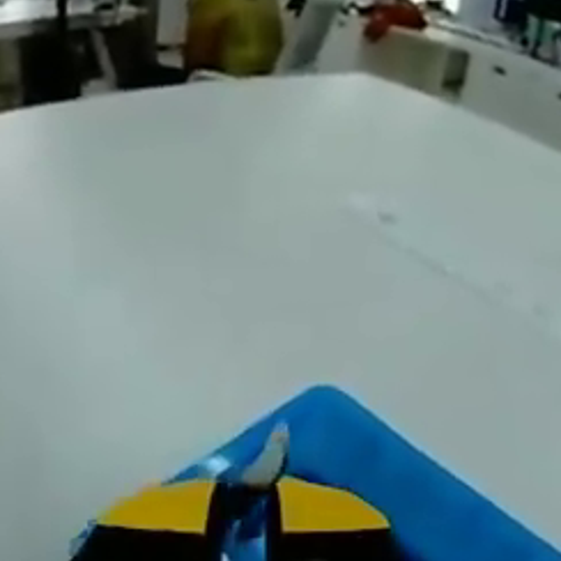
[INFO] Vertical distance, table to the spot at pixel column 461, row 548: 1 inch.
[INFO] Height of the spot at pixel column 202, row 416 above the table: 0 inches.
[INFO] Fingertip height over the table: 3 inches.
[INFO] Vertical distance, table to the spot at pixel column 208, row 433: 0 inches.
